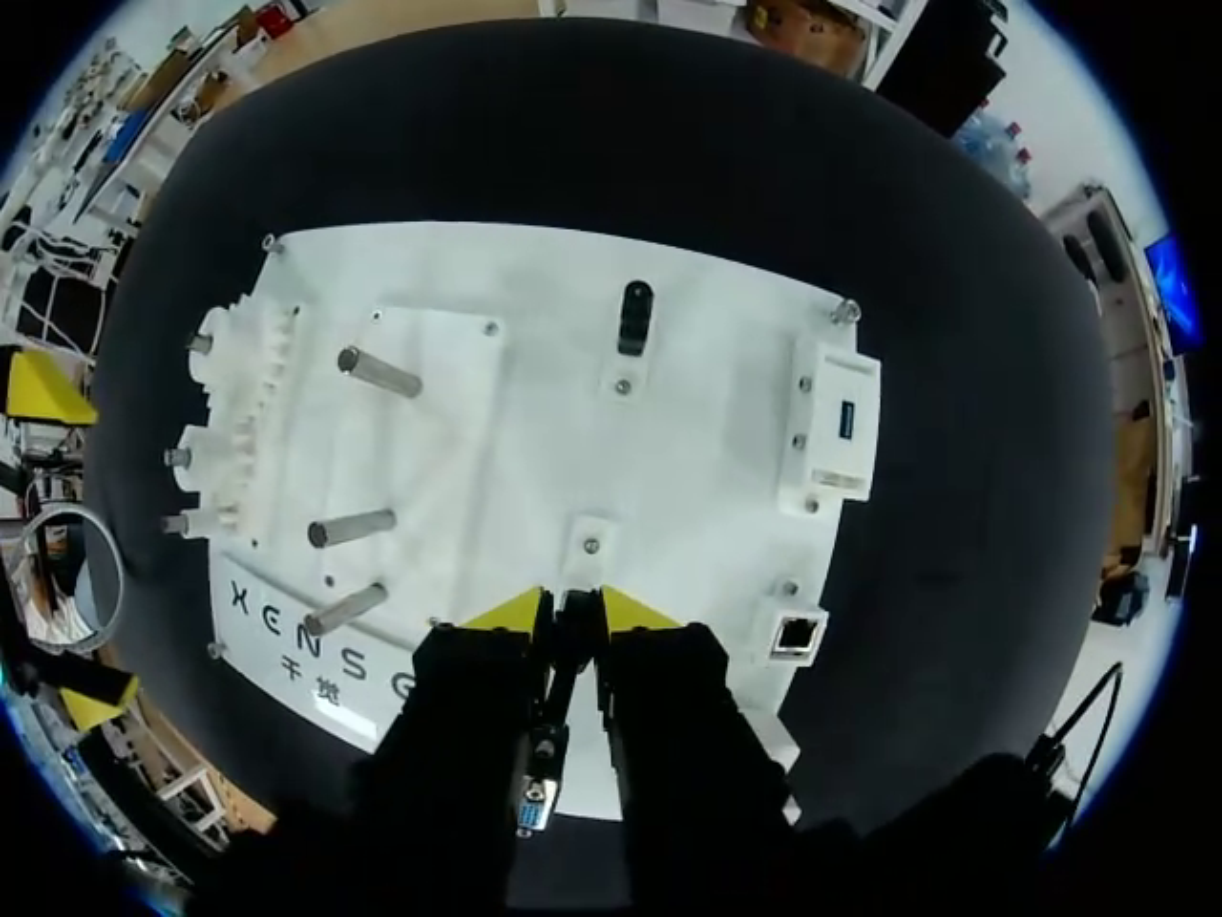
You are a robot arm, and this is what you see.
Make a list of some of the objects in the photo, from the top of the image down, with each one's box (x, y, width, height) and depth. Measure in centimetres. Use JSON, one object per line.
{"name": "black plastic part", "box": [617, 281, 36, 76], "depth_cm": 9.2}
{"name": "metal peg", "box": [832, 298, 29, 27], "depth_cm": 12.5}
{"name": "metal peg", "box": [338, 346, 84, 53], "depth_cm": 9.6}
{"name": "metal peg", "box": [307, 508, 90, 40], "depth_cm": 9.4}
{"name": "metal peg", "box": [304, 583, 84, 53], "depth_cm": 11.3}

